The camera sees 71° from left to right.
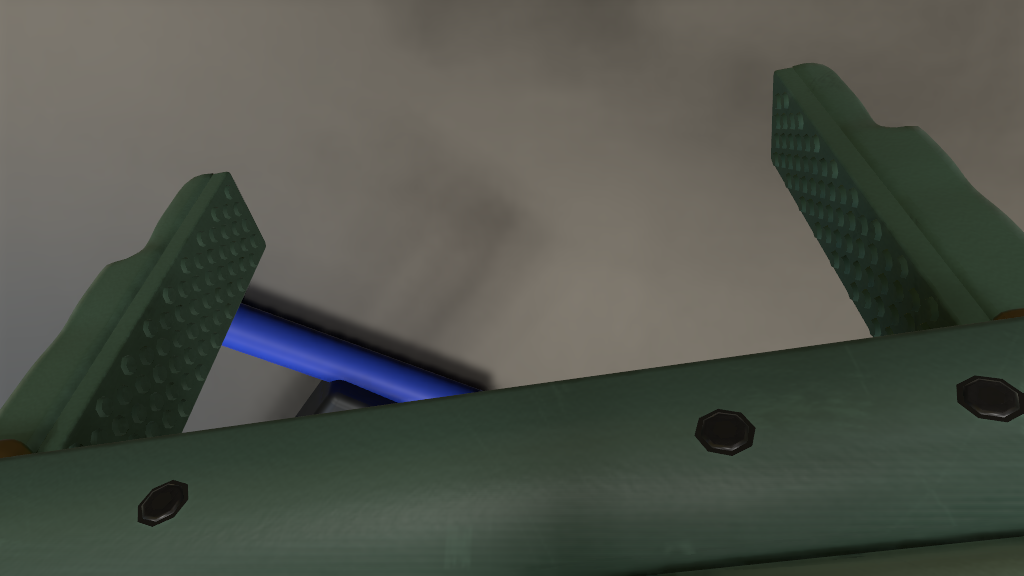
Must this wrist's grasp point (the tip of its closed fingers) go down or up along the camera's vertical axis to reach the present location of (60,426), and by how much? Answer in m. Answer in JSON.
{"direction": "down", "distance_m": 0.045}

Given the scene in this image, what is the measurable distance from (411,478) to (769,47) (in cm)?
17.9

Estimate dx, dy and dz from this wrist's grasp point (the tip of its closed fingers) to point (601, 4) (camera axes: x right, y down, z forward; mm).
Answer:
(27, -49, 41)

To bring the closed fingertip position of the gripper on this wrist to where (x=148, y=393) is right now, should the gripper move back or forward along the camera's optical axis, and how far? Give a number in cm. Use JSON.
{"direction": "back", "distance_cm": 3.7}

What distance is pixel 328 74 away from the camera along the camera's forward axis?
0.202 meters

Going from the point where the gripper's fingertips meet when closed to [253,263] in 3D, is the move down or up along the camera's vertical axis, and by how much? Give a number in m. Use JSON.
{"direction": "down", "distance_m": 0.021}

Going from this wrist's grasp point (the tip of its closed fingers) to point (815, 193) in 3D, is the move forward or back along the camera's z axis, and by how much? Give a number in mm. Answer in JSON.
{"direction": "back", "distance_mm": 27}

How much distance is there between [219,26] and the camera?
0.635 feet

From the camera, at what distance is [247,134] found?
0.214 meters

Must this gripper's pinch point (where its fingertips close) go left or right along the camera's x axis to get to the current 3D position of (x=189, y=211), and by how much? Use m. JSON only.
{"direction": "left", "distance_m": 0.060}

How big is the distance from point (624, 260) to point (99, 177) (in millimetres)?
169

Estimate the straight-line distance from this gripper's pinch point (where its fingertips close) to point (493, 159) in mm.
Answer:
71

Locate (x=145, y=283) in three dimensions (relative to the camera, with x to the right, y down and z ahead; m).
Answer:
(-0.062, -0.001, 0.122)

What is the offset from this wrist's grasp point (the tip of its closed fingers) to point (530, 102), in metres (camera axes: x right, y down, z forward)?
(0.008, -0.028, 0.058)

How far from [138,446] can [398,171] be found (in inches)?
6.25

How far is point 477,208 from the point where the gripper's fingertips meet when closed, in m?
0.081

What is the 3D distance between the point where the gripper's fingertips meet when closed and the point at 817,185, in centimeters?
6.2

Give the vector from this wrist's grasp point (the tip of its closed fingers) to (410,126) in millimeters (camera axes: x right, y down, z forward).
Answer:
(-27, -22, 62)

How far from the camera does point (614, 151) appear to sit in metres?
0.219

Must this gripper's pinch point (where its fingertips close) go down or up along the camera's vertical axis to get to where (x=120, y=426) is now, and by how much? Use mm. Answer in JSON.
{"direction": "down", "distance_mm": 46}
